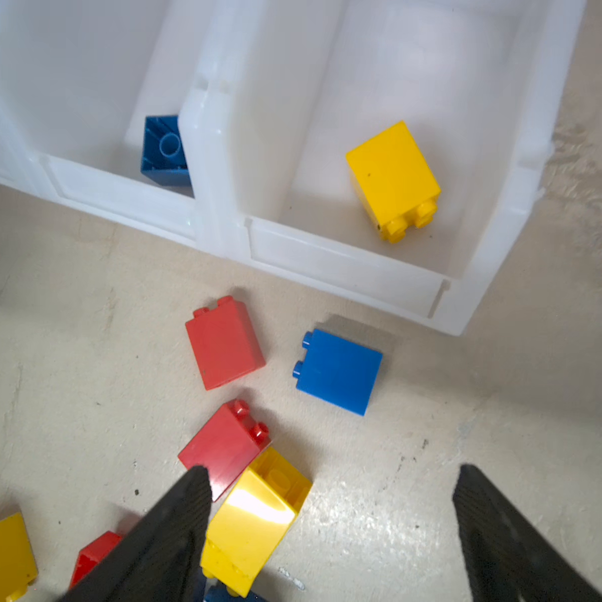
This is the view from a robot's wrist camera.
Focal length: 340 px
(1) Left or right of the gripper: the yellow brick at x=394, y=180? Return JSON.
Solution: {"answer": "right"}
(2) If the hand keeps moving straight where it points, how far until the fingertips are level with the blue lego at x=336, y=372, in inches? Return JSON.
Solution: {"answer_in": 3.1}
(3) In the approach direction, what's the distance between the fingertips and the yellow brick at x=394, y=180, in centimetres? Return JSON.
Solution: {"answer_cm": 10.4}
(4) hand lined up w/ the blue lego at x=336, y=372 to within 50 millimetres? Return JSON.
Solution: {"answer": true}
